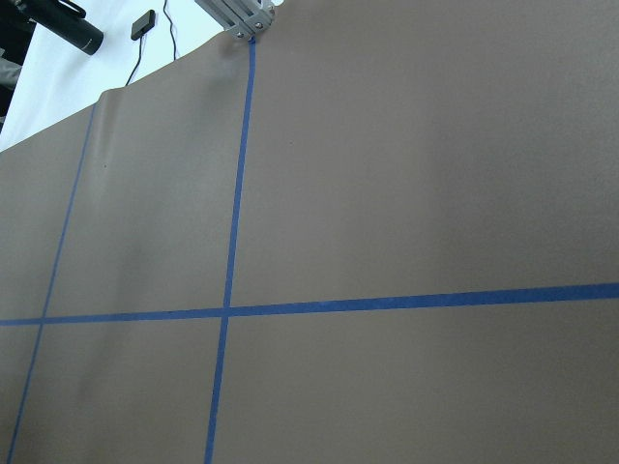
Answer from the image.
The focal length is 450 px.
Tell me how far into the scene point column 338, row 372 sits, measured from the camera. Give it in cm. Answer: 38.7 cm
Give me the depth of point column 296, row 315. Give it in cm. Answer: 43.0 cm
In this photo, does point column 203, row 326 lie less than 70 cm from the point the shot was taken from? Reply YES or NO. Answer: YES
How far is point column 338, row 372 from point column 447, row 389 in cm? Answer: 9.5 cm
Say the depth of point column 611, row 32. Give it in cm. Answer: 34.0 cm
